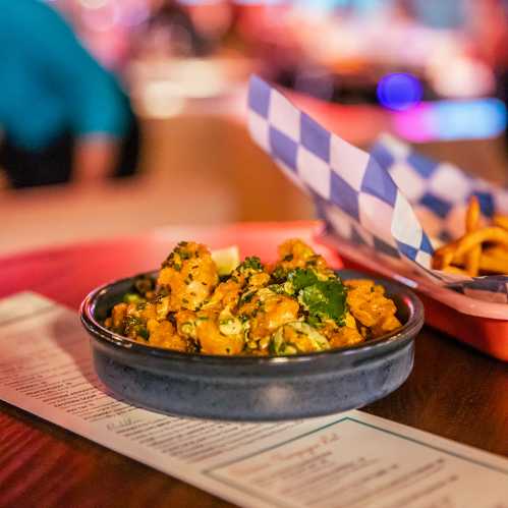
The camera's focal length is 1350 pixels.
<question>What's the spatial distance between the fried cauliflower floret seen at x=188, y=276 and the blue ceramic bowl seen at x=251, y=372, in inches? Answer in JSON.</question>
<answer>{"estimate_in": 2.9}</answer>
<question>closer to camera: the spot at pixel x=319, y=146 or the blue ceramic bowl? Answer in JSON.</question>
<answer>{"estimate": "blue ceramic bowl"}</answer>
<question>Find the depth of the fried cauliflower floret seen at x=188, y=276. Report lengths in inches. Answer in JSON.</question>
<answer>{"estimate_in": 24.9}</answer>
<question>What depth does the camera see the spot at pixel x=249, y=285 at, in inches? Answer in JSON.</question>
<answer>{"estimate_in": 24.7}</answer>
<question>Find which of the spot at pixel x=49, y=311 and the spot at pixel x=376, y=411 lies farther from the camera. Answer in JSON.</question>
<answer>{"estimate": "spot at pixel x=49, y=311"}</answer>
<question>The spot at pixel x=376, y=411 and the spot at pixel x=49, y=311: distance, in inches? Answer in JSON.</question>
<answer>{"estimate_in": 9.7}</answer>
